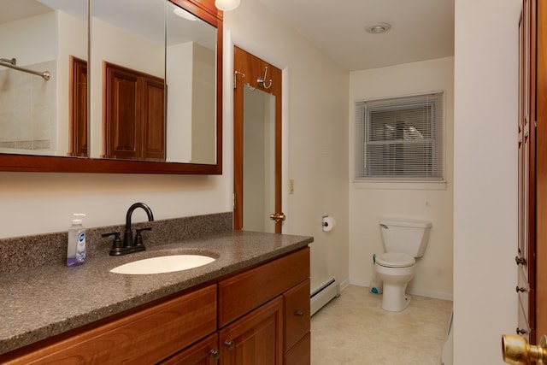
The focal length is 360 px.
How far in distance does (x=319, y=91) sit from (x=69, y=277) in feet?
8.49

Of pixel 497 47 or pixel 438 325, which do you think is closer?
pixel 497 47

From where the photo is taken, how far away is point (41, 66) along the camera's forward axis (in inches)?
47.4

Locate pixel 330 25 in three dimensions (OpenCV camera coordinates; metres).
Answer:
(0.43, -1.19, 2.72)

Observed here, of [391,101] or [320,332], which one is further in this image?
[391,101]

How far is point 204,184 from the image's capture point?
6.39 ft

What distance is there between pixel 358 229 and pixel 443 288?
0.97 meters

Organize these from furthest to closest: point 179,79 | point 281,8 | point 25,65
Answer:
point 281,8 → point 179,79 → point 25,65

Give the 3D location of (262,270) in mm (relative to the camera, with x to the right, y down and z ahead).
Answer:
(-42, 345, 1403)

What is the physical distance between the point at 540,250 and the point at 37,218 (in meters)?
1.42

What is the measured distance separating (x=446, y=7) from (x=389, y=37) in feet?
1.89

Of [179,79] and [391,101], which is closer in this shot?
[179,79]

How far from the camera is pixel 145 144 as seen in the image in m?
1.57

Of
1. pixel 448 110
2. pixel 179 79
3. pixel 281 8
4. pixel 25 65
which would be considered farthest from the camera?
pixel 448 110

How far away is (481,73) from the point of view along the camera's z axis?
1.87 meters

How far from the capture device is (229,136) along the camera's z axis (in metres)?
2.07

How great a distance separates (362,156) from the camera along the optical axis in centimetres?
384

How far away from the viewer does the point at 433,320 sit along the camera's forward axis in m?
2.94

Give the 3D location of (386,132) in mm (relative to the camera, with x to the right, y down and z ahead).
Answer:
(1173, -522, 3713)

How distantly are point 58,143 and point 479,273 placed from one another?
2.02 meters

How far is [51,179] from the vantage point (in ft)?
4.17

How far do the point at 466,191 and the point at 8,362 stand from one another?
1.97 m

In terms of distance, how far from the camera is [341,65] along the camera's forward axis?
3654 mm
